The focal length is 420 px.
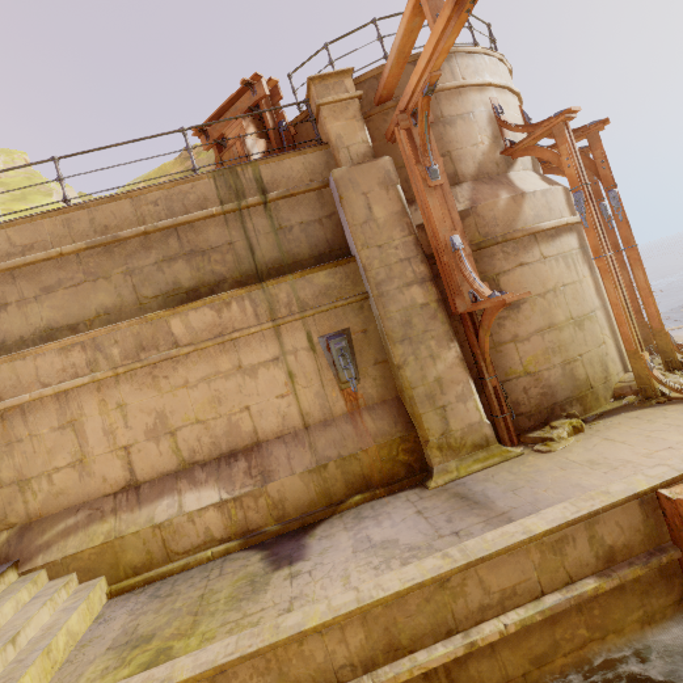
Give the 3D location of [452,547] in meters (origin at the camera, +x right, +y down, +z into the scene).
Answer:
(1.20, 2.21, 4.62)

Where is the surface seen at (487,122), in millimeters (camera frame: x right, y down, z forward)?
(2729, -4123, 7761)

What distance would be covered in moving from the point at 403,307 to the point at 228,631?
479cm

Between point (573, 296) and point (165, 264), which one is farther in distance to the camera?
point (573, 296)

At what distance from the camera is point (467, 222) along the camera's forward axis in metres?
7.13

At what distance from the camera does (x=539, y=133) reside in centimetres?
719

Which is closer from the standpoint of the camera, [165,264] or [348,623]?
[348,623]

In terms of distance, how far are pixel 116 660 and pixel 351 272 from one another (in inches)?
230

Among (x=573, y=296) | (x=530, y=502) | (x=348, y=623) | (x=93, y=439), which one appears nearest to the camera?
(x=348, y=623)

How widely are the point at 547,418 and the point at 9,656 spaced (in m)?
7.73

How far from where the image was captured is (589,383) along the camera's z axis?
739 centimetres

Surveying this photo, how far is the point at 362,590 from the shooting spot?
14.2ft

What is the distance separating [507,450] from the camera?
6594 millimetres

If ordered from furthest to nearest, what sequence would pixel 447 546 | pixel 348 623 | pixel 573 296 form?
1. pixel 573 296
2. pixel 447 546
3. pixel 348 623

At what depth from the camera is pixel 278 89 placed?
834 cm

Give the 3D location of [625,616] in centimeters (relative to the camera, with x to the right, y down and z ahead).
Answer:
(300, 289, 457)

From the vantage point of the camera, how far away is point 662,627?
4622 mm

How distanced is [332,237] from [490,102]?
4.09 meters

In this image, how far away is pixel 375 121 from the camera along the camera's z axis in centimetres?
764

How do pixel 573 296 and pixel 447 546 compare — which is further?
pixel 573 296

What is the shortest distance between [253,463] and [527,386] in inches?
185

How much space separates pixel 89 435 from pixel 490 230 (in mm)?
7313

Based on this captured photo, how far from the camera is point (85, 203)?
22.2 ft
